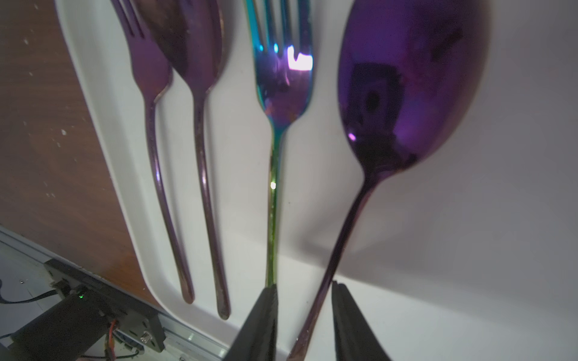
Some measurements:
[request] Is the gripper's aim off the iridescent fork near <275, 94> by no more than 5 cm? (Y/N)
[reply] N
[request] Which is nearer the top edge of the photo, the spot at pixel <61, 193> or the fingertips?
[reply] the spot at pixel <61, 193>
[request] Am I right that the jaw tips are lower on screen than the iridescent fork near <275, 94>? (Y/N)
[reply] Y
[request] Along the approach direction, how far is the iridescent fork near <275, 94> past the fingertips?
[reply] about 0.7 in
